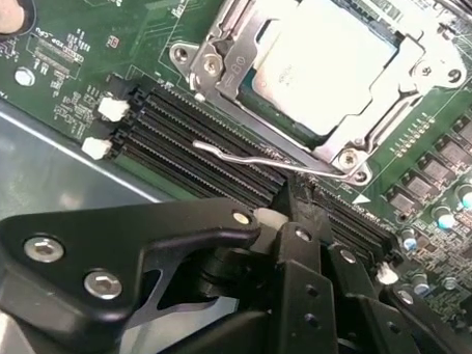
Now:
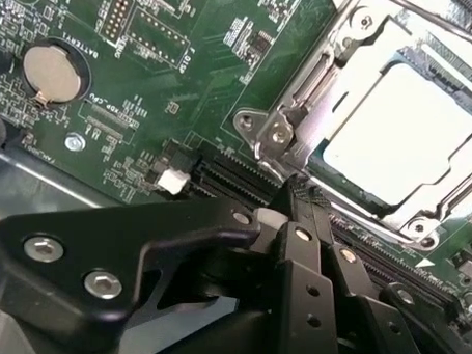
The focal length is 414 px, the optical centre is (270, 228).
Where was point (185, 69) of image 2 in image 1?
[121, 2]
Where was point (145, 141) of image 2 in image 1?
[90, 76]
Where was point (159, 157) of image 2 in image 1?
[104, 92]
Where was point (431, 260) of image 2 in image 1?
[366, 196]
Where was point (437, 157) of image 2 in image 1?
[358, 87]
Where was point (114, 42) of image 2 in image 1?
out of view
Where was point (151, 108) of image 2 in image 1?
[94, 42]
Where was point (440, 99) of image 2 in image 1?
[355, 27]
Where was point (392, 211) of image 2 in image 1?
[322, 142]
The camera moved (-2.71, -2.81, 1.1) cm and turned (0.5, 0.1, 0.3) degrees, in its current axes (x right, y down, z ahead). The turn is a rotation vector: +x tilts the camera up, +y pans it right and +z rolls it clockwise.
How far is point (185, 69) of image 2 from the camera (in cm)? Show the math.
In image 1: (121, 2)
Lens distortion: small
With the camera's turn undone = (121, 2) rotated by (-0.5, -0.1, -0.3) degrees = (120, 7)
Disparity in x = 120 - 185 = -65 px
Pixels from centre = 120 - 270 = -150 px
Depth = (focal length × move right - pixels from centre × move ahead) / disparity = (414 × (-2.71) - (-150) × 1.1) / (-65) = (-1121.94 - (-165)) / (-65) = -956.94 / (-65) = 14.7 cm
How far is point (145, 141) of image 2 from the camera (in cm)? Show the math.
In image 1: (90, 76)
Lens distortion: small
With the camera's turn undone = (90, 76) rotated by (-0.5, -0.1, -0.3) degrees = (89, 81)
Disparity in y = 81 - 141 = -60 px
Pixels from centre = 81 - 228 = -147 px
Depth = (focal length × move down - pixels from centre × move ahead) / disparity = (414 × (-2.81) - (-147) × 1.1) / (-60) = (-1163.34 - (-161.7)) / (-60) = -1001.64 / (-60) = 16.7 cm
